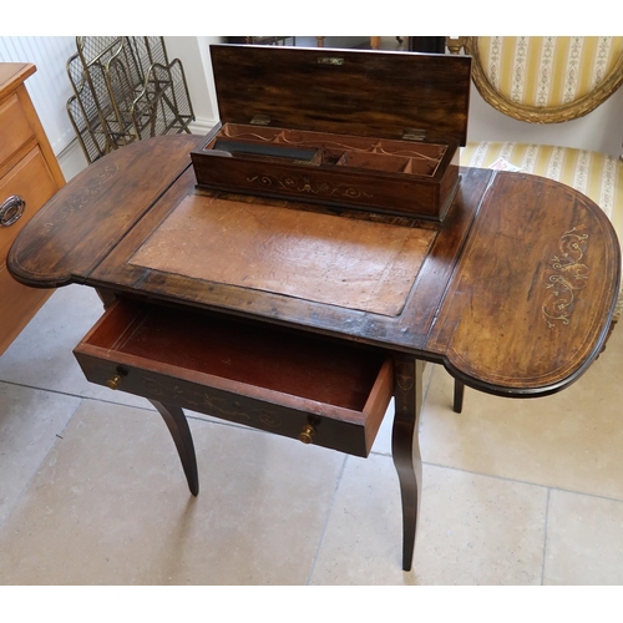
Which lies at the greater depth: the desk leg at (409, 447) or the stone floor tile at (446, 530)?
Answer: stone floor tile
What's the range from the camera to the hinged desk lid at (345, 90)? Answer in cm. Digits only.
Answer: 194
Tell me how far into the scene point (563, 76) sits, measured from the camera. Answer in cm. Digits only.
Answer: 241
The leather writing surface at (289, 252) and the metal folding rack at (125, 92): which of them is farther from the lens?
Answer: metal folding rack
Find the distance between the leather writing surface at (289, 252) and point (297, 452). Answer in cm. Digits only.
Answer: 70
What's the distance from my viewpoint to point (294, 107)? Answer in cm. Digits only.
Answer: 201
